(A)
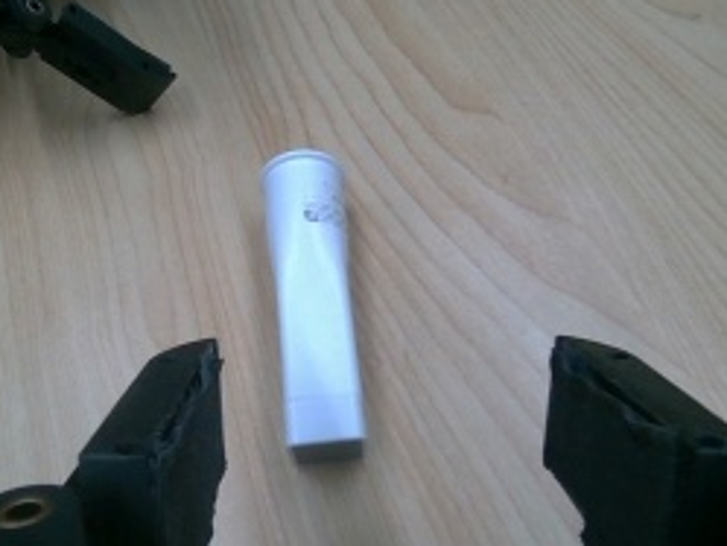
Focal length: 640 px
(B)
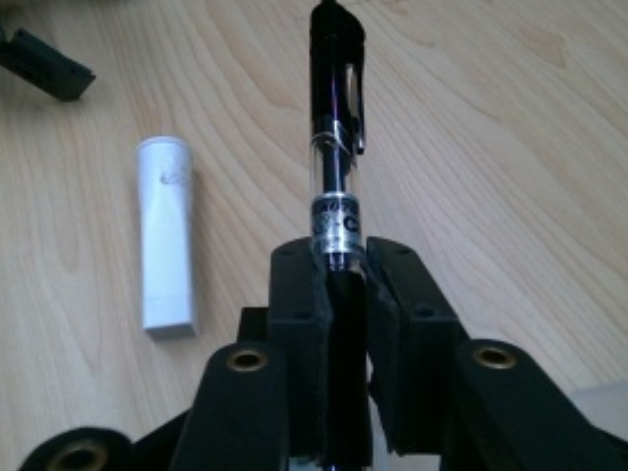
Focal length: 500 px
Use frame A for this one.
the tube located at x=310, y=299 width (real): 19 mm.
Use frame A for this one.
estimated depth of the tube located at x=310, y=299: 168 mm.
